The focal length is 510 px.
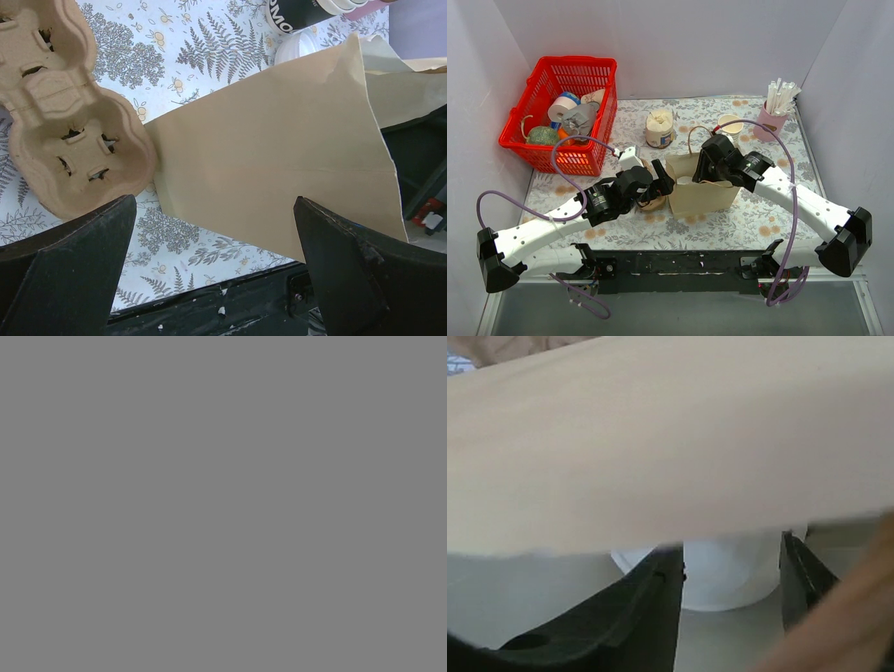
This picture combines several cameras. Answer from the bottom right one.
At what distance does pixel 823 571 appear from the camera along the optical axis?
111mm

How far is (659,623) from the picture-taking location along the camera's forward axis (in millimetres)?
108

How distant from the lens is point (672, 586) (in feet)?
0.411

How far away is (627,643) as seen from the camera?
0.259 feet

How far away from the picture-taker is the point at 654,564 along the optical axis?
121mm

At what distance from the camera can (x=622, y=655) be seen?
0.246 feet

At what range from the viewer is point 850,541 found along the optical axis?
26.1 centimetres

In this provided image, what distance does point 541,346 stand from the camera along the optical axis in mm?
298
